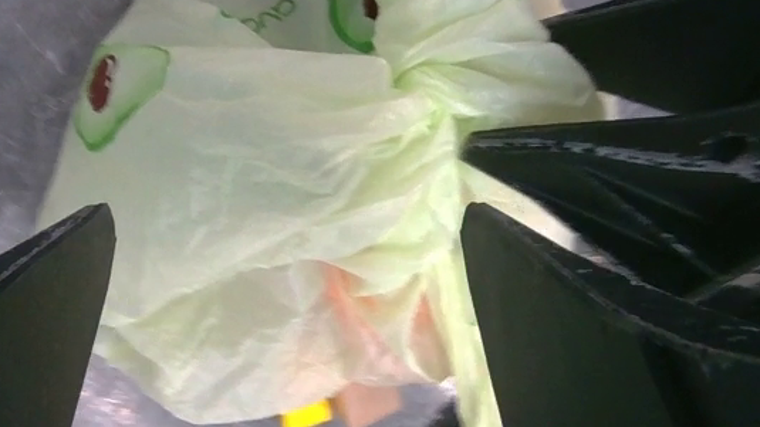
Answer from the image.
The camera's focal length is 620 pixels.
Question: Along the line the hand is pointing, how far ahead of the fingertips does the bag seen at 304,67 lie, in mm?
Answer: 64

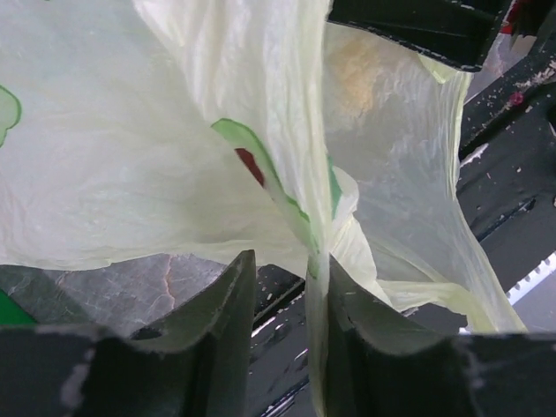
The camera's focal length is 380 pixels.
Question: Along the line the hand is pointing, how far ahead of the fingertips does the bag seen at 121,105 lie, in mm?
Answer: 114

